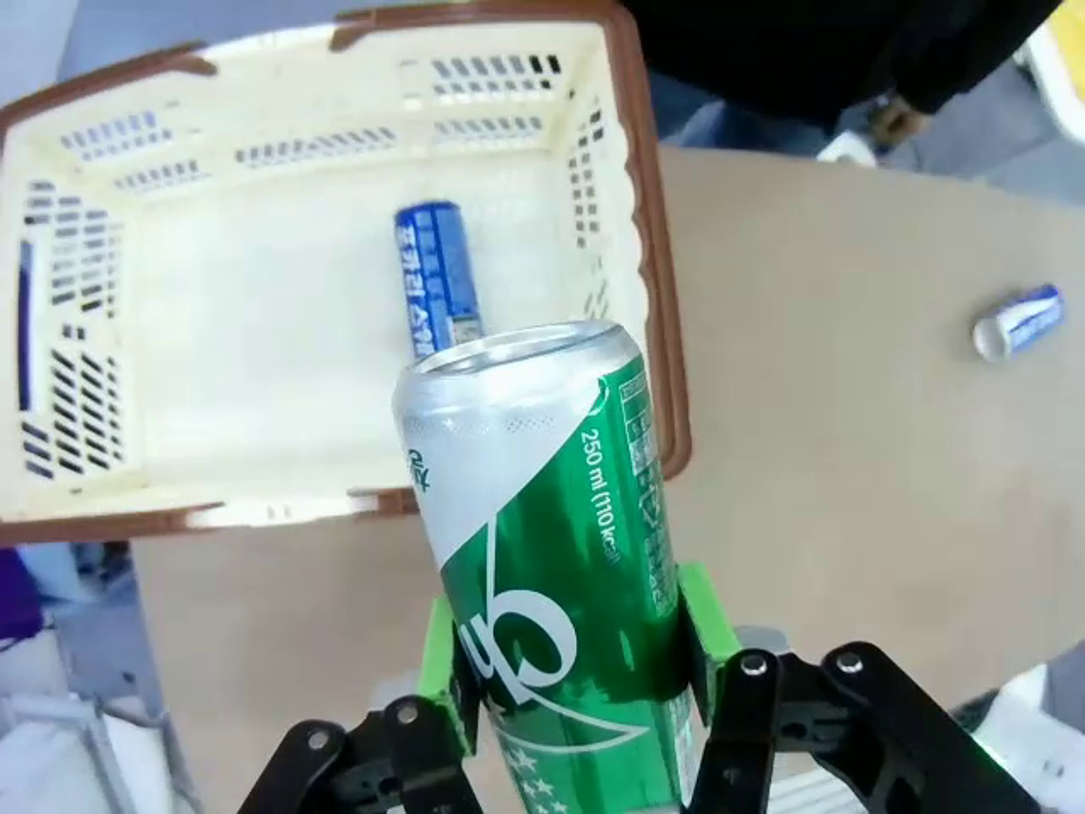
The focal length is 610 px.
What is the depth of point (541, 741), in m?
0.11
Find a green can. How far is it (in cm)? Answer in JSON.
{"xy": [553, 543], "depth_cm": 9.9}
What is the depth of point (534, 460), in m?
0.10
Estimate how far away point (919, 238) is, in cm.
53.7
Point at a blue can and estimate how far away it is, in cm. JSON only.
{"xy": [438, 280], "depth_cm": 41.6}
